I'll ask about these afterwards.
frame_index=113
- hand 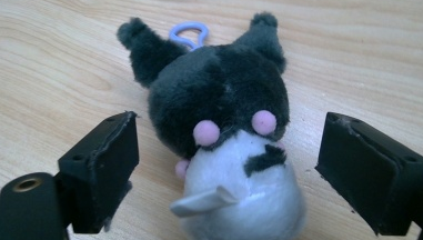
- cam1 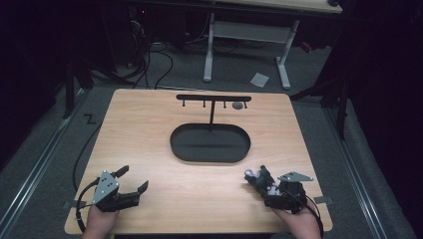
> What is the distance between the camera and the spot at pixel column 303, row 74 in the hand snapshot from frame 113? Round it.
16 cm
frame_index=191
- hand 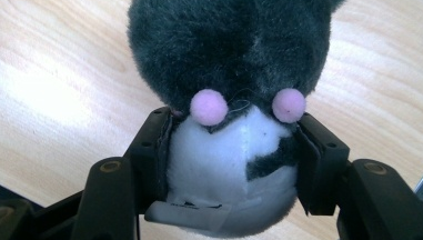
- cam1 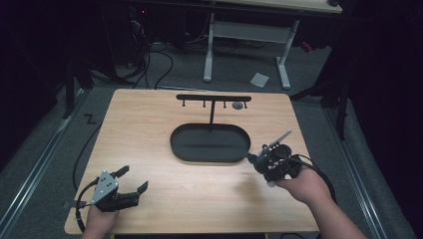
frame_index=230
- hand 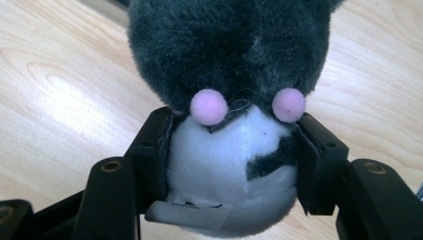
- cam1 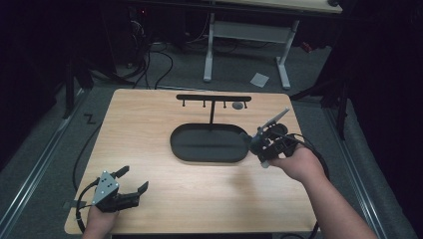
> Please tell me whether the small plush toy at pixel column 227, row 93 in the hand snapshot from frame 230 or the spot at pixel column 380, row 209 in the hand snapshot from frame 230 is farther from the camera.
The small plush toy at pixel column 227, row 93 in the hand snapshot from frame 230
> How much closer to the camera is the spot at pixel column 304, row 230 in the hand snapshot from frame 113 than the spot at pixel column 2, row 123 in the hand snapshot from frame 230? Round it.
10 cm
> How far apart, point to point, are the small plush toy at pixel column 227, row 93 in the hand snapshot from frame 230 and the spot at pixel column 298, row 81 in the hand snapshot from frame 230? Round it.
2 cm
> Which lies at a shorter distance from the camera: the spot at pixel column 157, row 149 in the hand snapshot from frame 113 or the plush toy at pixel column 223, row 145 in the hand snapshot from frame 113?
The plush toy at pixel column 223, row 145 in the hand snapshot from frame 113
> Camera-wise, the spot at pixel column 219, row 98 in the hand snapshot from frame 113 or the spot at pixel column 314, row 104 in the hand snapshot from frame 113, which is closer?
The spot at pixel column 219, row 98 in the hand snapshot from frame 113
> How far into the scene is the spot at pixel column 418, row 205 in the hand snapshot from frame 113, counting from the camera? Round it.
7 cm
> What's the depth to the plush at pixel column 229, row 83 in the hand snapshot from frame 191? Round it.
7 cm
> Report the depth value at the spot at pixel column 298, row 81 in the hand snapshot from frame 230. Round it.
8 cm
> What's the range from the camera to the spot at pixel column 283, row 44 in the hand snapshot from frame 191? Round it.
7 cm
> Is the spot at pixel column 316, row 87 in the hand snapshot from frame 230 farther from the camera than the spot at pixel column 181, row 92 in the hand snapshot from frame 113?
Yep
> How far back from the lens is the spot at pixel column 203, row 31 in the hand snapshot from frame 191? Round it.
7 cm
